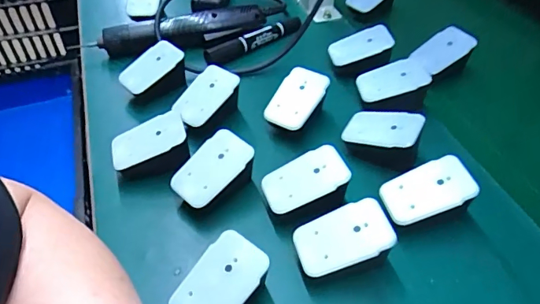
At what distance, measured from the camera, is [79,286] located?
23.3cm

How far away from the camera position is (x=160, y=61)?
47.9 centimetres

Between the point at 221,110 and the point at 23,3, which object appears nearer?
the point at 221,110

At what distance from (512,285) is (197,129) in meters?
0.294

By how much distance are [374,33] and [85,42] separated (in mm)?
346

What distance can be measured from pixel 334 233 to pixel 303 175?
2.34 inches

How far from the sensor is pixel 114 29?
53.1cm

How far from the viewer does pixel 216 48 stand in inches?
20.73

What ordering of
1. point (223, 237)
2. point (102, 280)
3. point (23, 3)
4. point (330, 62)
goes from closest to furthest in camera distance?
1. point (102, 280)
2. point (223, 237)
3. point (330, 62)
4. point (23, 3)

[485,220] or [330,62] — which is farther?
[330,62]

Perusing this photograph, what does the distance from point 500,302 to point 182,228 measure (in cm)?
24.7

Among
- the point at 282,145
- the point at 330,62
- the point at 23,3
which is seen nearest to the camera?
the point at 282,145

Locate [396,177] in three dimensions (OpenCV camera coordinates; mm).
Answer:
(105, 21, 372)

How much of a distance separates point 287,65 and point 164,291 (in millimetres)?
284

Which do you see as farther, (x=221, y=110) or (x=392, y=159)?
(x=221, y=110)

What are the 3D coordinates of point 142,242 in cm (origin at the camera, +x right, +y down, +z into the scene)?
(-10.6, 7.5, 37.2)

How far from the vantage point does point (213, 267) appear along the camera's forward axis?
0.308 metres

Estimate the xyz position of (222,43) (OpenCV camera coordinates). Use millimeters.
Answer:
(-57, -129, 534)

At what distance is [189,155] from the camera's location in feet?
1.271

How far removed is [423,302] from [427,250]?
0.041 m

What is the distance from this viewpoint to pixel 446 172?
1.178ft

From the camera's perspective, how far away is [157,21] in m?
0.545

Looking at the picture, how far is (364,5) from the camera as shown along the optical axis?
60.3 cm
